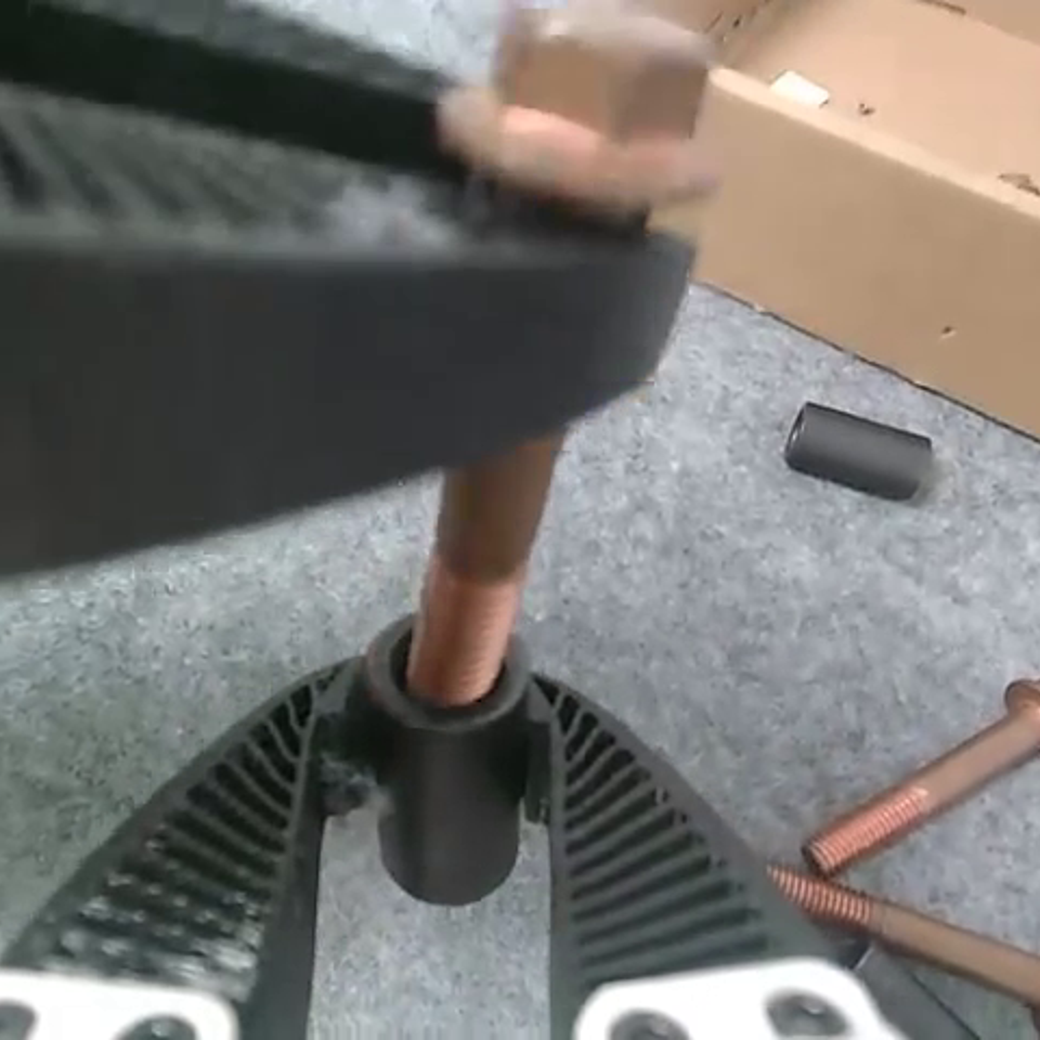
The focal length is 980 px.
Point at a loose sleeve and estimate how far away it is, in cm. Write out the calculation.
Position in the image: (854, 453)
Endpoints: (789, 432), (932, 476)
Size in pixels = sqrt((932 - 789)^2 + (476 - 432)^2) = 150 px
True size ≈ 3.7 cm
Distance = focal length * true size / size in pixels = 980 * 3.7 / 150 = 24.2 cm
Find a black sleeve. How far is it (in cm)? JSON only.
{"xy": [443, 813], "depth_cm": 11.7}
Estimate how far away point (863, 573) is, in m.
0.26
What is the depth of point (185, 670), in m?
0.24
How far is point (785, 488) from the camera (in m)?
0.27
